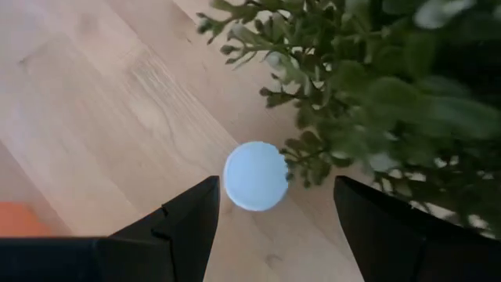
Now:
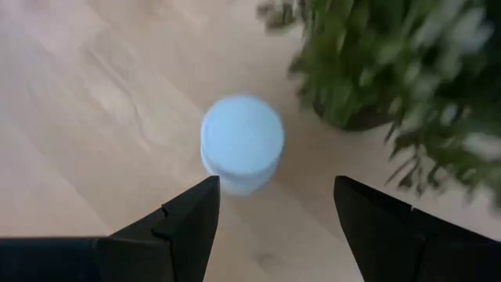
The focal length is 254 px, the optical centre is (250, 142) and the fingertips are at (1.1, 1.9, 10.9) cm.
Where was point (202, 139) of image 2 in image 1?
[225, 170]
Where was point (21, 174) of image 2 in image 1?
[79, 177]
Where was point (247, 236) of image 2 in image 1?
[258, 240]
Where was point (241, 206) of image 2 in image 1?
[255, 216]
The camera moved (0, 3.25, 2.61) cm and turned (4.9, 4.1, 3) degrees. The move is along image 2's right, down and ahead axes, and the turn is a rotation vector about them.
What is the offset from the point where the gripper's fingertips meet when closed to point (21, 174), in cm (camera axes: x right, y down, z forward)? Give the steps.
In image 1: (79, 177)
Lens distortion: small
With the camera's turn undone = (79, 177) rotated by (-4.9, -4.1, -3) degrees = (51, 212)
Shift in y = 212 - 174 = 38 px
Pixels from centre = 212 - 142 = 70 px
Depth = (focal length · move down - pixels from centre · move ahead) / shift = (254 · 3.25 - 70 · 2.61) / 38 = (825.5 - 182.7) / 38 = 642.8 / 38 = 16.9 cm
Right of the camera ≈ -15.5 cm
Down from the camera ≈ 2.2 cm
Offset = (right, down, depth) - fingertips = (-15.5, 2.2, 16.9) - (1.1, 1.9, 10.9) = (-16.6, 0.3, 6.0) cm
Is that point where the fingertips would close? no
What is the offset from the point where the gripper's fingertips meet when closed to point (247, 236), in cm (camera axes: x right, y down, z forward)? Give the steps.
In image 1: (258, 240)
Lens distortion: small
With the camera's turn undone = (258, 240) rotated by (-4.9, -4.1, -3) degrees = (246, 266)
Shift in y = 266 - 236 = 30 px
Pixels from centre = 266 - 142 = 124 px
Depth = (focal length · move down - pixels from centre · move ahead) / shift = (254 · 3.25 - 124 · 2.61) / 30 = (825.5 - 323.64) / 30 = 501.86 / 30 = 16.7 cm
Right of the camera = (x - centre x) · depth / focal length = (247 - 250) · 16.7 / 254 = -0.2 cm
Down from the camera = (y - centre y) · depth / focal length = (236 - 142) · 16.7 / 254 = 6.2 cm
Offset = (right, down, depth) - fingertips = (-0.2, 6.2, 16.7) - (1.1, 1.9, 10.9) = (-1.3, 4.3, 5.8) cm
Is that point where the fingertips would close? no
